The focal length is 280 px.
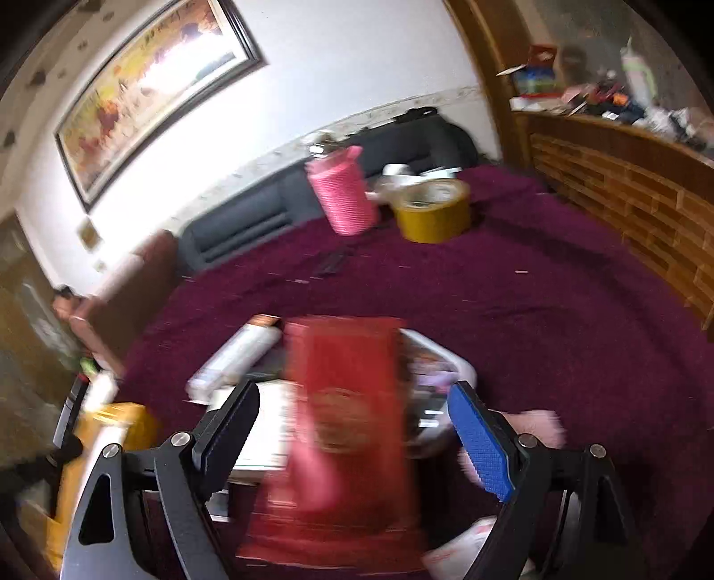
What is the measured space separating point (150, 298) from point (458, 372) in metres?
1.705

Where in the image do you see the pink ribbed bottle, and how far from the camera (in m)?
(341, 196), 0.415 m

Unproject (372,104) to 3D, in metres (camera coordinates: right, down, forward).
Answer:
(0.111, -1.158, 1.245)

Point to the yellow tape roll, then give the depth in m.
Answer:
[435, 210], 0.318 m

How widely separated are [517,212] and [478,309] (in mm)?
191

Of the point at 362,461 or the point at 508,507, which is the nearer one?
the point at 508,507

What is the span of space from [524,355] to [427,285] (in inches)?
5.37

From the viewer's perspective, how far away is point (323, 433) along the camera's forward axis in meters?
0.132

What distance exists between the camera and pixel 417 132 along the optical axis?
1.179 metres

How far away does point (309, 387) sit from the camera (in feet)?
0.518

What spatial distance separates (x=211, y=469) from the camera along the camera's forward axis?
0.206 feet

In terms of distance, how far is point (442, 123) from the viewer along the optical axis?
1.137 m

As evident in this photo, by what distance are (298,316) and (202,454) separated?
0.914 feet

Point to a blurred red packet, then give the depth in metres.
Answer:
[348,402], 0.146 metres

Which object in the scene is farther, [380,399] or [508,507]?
[380,399]

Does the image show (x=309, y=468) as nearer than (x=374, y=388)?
Yes

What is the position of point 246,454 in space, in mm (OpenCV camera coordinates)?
(-71, 99, 155)

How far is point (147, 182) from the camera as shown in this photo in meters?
1.369

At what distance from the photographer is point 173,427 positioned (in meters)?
0.263

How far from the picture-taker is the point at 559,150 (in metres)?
0.673
